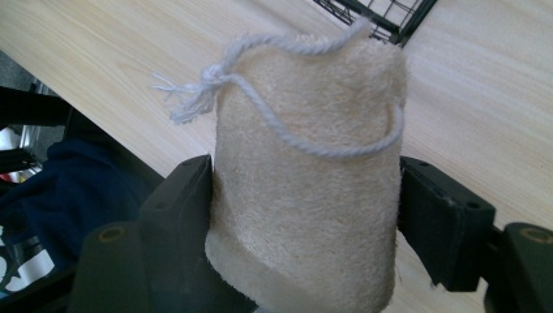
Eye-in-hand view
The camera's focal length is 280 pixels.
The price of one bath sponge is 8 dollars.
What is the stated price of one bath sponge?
The stated price of one bath sponge is 8 dollars.
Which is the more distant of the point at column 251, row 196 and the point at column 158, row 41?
the point at column 158, row 41
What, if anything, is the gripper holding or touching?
The gripper is holding a beige, textured loofah-like item with a cord attached.
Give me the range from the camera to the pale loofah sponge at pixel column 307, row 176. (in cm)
7.1 centimetres
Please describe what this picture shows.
The picture shows a beige, rough-textured loofah-like item with a pale cord between two black gripper fingers, above a light wood-grain surface with part of a black wire object at the top edge.
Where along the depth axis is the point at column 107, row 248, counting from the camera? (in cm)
6.0 centimetres
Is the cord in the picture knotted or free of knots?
The cord is knotted, with frayed ends.
